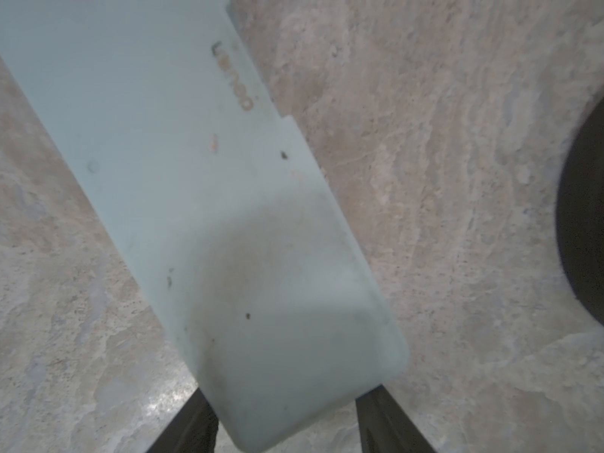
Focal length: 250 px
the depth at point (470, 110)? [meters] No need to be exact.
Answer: 0.11 m
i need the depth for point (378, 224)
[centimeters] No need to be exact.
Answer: 11 cm
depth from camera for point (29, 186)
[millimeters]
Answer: 94 mm
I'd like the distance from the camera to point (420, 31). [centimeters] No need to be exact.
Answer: 10 cm
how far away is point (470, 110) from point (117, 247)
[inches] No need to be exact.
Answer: 6 in
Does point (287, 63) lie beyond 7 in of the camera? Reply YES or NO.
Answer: NO
